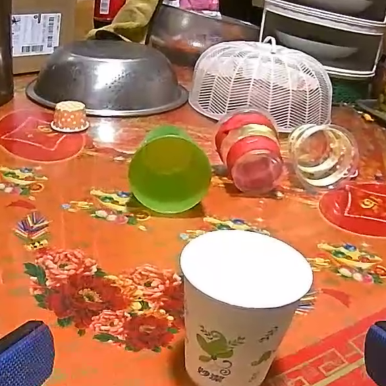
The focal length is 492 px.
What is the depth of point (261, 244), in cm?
27.7
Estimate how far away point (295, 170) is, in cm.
53.0
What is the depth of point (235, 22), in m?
1.006
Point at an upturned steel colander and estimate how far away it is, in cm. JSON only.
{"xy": [106, 80], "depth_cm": 66.2}
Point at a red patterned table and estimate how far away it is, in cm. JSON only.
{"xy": [380, 261], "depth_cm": 43.3}
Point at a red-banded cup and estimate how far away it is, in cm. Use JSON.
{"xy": [252, 152], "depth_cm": 47.7}
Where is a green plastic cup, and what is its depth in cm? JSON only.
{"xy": [169, 172], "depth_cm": 43.1}
